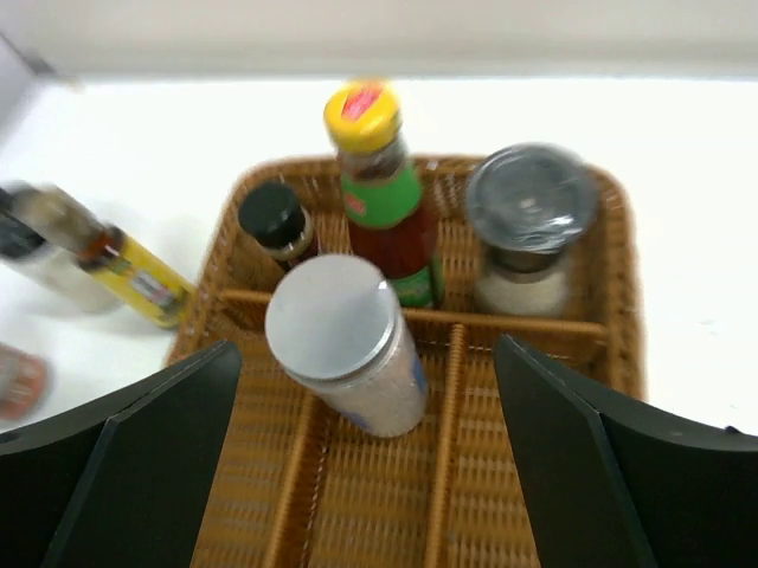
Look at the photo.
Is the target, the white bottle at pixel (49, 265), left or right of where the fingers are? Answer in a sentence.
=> Compared with the jaws, the white bottle at pixel (49, 265) is off to the left.
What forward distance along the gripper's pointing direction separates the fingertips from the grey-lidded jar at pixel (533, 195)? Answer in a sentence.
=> The fingertips would come level with the grey-lidded jar at pixel (533, 195) after a forward move of 9.9 cm.
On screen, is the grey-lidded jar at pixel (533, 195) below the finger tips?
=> No.
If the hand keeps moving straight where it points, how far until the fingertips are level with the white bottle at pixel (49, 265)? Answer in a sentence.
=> The approach depth from the fingertips to the white bottle at pixel (49, 265) is about 16.1 cm.
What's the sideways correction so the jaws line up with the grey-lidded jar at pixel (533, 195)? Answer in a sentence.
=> Taken left-right from the claw, the grey-lidded jar at pixel (533, 195) is located 8.0 cm to the right.
